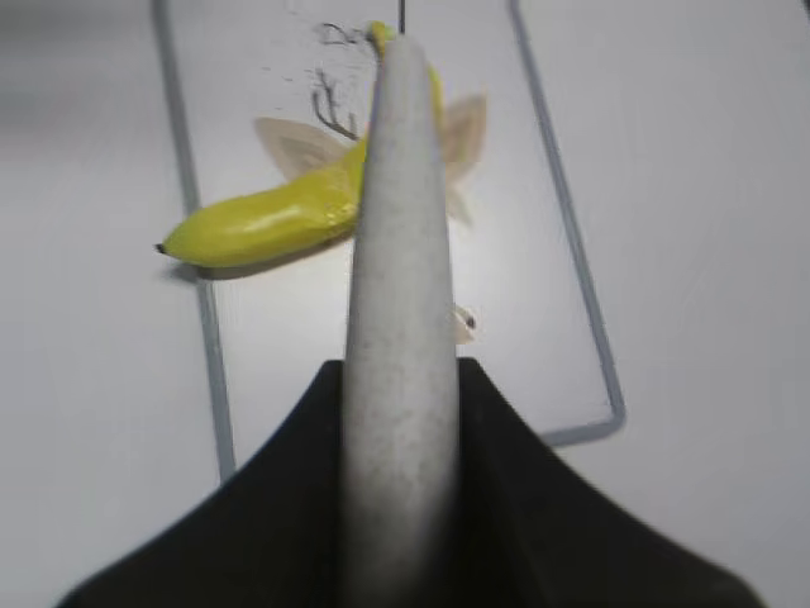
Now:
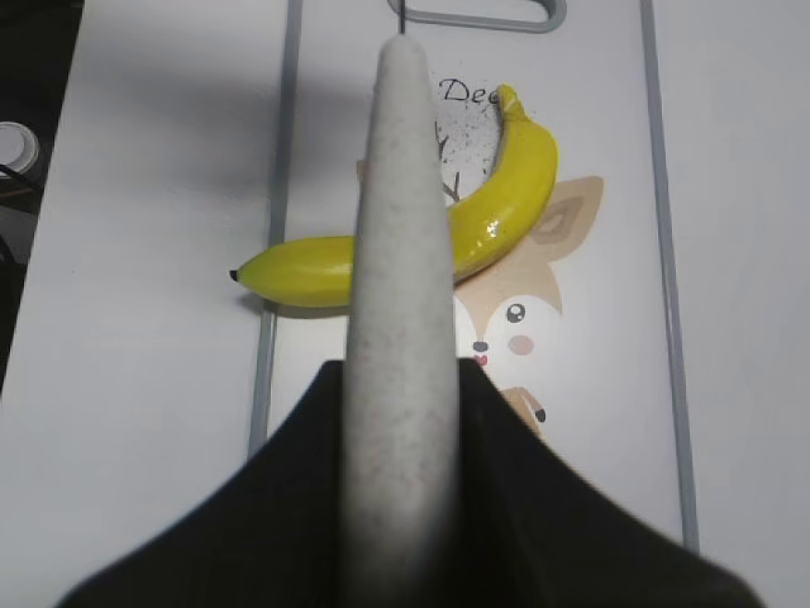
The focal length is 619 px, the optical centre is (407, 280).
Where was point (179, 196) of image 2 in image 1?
[87, 187]
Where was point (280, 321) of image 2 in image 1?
[215, 285]
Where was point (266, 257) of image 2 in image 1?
[188, 225]
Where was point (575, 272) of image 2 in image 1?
[475, 187]
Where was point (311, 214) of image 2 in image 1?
[222, 179]
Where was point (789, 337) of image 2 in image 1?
[665, 207]
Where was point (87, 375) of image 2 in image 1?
[40, 372]
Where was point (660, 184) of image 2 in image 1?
[535, 93]
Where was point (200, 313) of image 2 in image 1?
[136, 293]
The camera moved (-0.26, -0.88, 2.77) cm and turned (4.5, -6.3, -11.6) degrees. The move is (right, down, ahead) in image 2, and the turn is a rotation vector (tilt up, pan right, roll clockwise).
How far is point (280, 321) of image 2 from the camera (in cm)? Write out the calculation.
Same point in image 1: (215, 285)
Lens distortion: small
Corrected for the turn = (215, 285) rotated by (-4.5, 6.3, 11.6) degrees = (285, 302)
Parallax in y = 302 - 321 = -19 px
Pixels from centre = 302 - 280 = 22 px
Depth = (focal length · move down - pixels from centre · move ahead) / parallax = (619 · (-0.88) - 22 · 2.77) / (-19) = (-544.72 - 60.94) / (-19) = -605.66 / (-19) = 31.9 cm
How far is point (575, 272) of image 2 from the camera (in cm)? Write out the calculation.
Same point in image 1: (475, 187)
Lens distortion: small
Corrected for the turn = (475, 187) rotated by (-4.5, 6.3, 11.6) degrees = (557, 257)
Parallax in x = 557 - 575 = -18 px
Pixels from centre = 557 - 407 = 150 px
Depth = (focal length · move right - pixels from centre · move ahead) / parallax = (619 · (-0.26) - 150 · 2.77) / (-18) = (-160.94 - 415.5) / (-18) = -576.44 / (-18) = 32.0 cm
